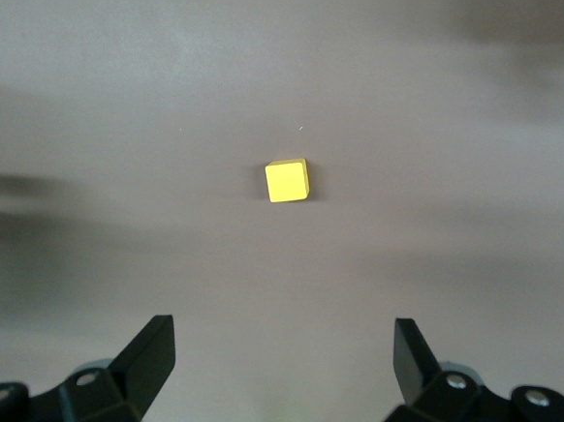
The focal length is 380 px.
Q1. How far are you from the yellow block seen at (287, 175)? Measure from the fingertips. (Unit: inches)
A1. 13.2 inches

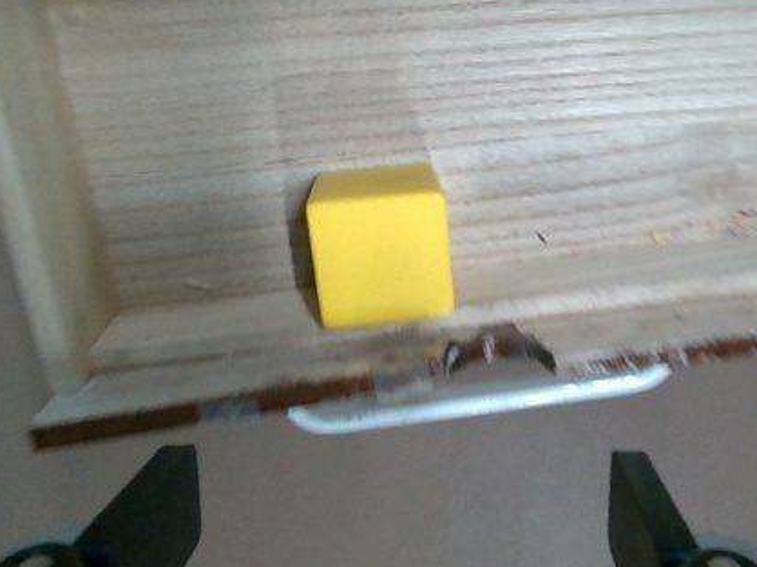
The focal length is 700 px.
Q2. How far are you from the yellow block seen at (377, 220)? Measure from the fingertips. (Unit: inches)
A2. 4.2 inches

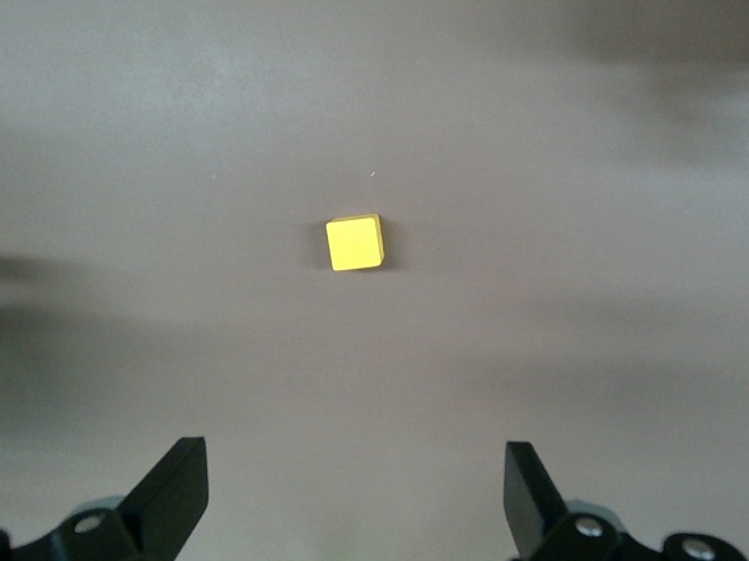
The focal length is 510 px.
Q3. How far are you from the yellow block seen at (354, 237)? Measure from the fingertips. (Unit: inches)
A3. 13.9 inches

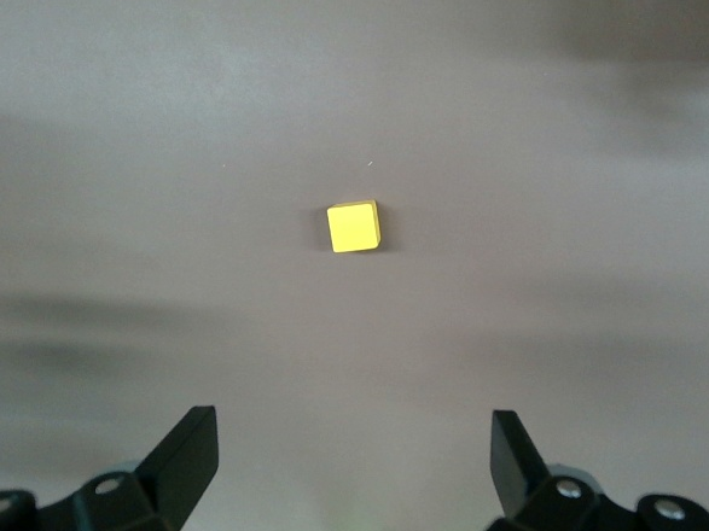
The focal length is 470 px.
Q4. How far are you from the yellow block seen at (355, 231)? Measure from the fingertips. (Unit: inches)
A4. 13.9 inches

